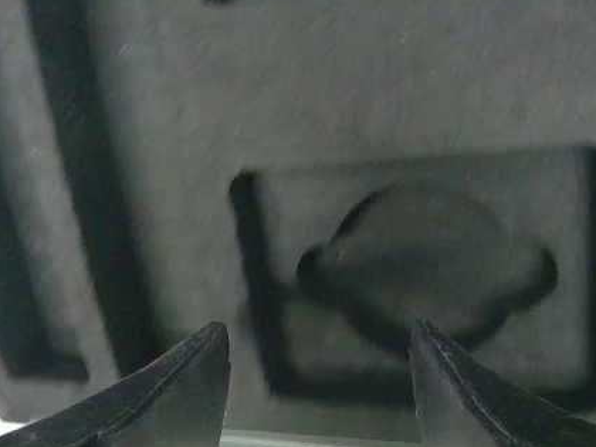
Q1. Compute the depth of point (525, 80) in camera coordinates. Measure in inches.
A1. 4.9 in

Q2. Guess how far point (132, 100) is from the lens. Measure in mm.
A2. 170 mm

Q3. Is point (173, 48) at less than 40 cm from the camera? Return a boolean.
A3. True

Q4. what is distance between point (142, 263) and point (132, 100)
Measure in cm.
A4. 5.1 cm

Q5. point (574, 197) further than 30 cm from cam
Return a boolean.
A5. False

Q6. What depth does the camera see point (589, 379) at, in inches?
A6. 5.7 in

